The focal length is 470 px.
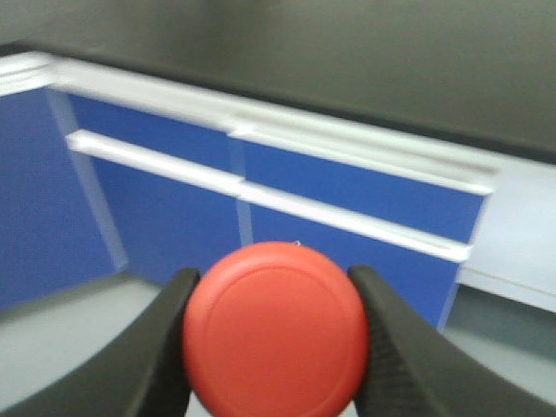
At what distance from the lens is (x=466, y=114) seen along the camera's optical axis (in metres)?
0.587

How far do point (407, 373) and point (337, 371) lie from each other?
4.1cm

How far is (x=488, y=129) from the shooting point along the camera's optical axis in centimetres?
56.2

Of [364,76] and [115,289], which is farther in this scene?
[115,289]

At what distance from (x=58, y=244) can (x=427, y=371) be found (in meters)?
1.242

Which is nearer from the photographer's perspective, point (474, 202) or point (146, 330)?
point (146, 330)

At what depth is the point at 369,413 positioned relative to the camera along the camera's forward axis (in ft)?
0.341

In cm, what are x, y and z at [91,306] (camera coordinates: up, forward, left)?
(-27.0, 133.9, 51.7)

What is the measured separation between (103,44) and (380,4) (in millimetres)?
492

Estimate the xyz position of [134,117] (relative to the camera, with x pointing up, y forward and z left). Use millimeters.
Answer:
(172, 886, 270)

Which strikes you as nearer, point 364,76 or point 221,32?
point 364,76

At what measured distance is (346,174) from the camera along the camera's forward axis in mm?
722

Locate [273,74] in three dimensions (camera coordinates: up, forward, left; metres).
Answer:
(0.199, 0.691, 0.006)

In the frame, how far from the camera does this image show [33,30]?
0.858 m

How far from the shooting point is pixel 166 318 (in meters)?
0.092

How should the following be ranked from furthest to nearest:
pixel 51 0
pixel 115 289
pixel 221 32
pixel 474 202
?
1. pixel 115 289
2. pixel 51 0
3. pixel 221 32
4. pixel 474 202

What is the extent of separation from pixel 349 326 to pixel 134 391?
58mm

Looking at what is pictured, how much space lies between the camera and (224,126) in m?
0.780

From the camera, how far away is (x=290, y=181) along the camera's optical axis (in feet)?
2.600

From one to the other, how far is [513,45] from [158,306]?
753mm

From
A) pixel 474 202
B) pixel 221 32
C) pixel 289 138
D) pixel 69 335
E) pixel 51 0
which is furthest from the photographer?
pixel 69 335

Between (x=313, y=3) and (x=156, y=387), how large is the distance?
0.887 m

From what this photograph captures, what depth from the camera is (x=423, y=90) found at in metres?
0.630
